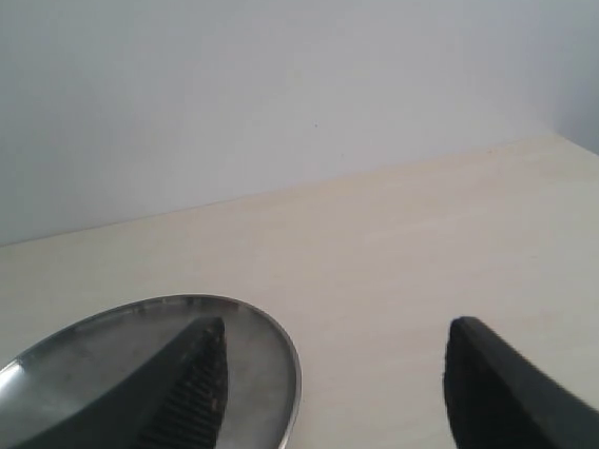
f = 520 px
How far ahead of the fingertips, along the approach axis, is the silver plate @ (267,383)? 22.1 centimeters
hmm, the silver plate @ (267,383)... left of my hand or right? Left
